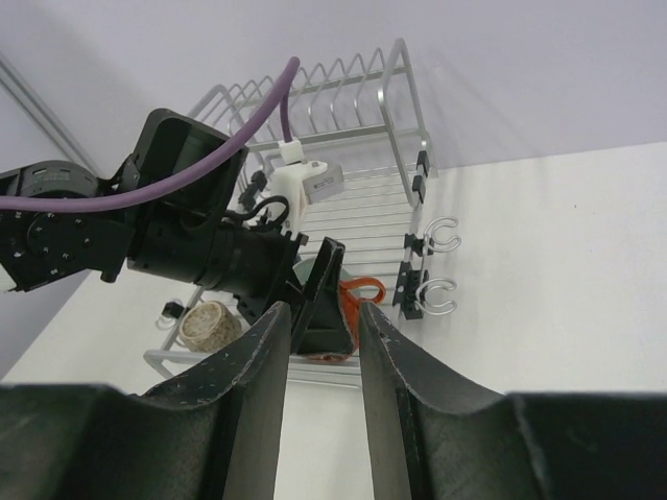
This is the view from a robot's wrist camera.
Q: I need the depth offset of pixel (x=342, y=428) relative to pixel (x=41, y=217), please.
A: 19.1 cm
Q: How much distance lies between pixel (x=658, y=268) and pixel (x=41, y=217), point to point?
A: 57.2 cm
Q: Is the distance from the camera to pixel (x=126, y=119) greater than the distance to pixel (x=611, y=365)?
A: yes
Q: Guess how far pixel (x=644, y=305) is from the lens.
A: 42.2 cm
